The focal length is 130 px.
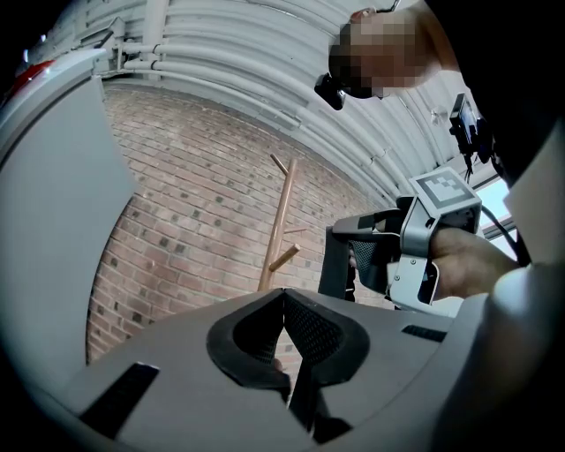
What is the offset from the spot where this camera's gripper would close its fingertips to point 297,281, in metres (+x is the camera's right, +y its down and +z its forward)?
(0.075, 0.255, 0.583)

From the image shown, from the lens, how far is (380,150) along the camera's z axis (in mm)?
1030

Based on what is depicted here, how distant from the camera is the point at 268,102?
93.7cm

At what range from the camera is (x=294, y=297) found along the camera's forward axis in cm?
9.0

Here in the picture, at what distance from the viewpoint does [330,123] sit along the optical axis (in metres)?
1.094

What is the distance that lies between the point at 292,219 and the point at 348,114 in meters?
1.352

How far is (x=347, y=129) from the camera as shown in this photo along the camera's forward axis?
1027 millimetres

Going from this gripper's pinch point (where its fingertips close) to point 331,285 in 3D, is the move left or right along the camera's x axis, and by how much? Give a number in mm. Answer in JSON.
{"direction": "right", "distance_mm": 62}

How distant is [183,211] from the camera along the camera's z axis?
21.23 inches

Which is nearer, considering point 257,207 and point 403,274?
point 403,274

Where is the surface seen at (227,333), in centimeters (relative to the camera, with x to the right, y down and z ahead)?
(-2.5, 5.0, 4.9)

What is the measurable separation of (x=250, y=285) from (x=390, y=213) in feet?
1.973

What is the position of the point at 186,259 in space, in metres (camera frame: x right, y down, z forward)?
(-0.410, 0.150, 0.488)

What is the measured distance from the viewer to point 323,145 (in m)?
1.163

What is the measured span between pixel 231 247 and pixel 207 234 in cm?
13.0

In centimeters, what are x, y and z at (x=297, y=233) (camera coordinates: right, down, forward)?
(8.6, 5.2, 79.5)

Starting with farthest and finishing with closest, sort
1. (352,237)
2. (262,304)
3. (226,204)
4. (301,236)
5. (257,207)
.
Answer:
1. (301,236)
2. (257,207)
3. (226,204)
4. (352,237)
5. (262,304)

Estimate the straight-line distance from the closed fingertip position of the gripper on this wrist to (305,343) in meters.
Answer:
0.047

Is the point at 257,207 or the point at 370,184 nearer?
the point at 257,207

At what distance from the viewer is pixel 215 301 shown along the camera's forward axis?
1.597 feet

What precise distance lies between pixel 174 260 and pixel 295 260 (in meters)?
0.592

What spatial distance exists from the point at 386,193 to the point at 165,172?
7.242 ft

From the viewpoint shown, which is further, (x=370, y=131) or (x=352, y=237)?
(x=370, y=131)

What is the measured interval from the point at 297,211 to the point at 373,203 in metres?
1.290

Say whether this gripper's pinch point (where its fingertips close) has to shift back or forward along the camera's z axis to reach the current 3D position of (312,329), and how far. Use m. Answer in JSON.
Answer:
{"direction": "back", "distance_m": 0.041}

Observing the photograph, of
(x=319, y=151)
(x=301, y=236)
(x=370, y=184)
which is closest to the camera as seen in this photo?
(x=301, y=236)

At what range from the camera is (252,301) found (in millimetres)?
82
